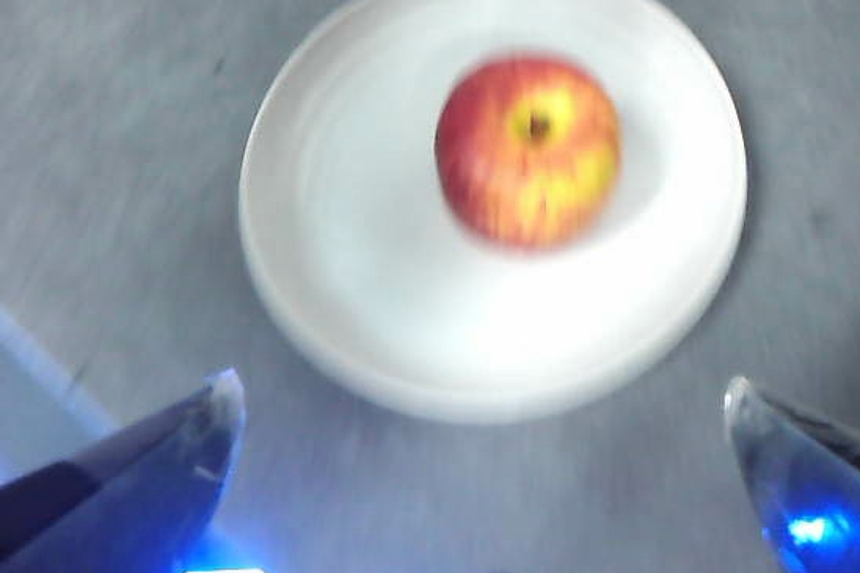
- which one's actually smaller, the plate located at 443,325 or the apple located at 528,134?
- the apple
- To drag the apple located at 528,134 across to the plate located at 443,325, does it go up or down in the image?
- down
